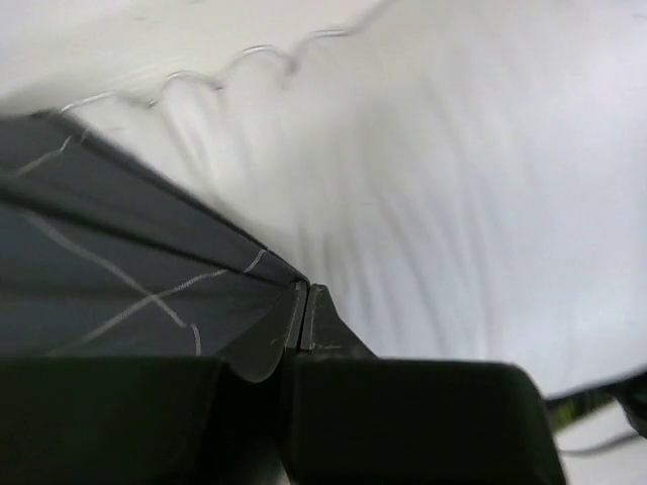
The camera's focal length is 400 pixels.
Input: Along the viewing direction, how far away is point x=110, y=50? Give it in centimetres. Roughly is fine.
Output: Somewhere near 30 cm.
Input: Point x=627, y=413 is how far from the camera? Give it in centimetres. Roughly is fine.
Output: Roughly 40 cm from the viewpoint.
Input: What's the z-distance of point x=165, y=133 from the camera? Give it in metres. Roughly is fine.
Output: Roughly 0.31 m from the viewpoint.
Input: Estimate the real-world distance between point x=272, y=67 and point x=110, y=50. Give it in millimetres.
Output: Around 125 mm, point to point.
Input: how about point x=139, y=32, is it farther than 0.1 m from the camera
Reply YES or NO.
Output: YES
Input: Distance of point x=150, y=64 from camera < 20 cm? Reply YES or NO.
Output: NO
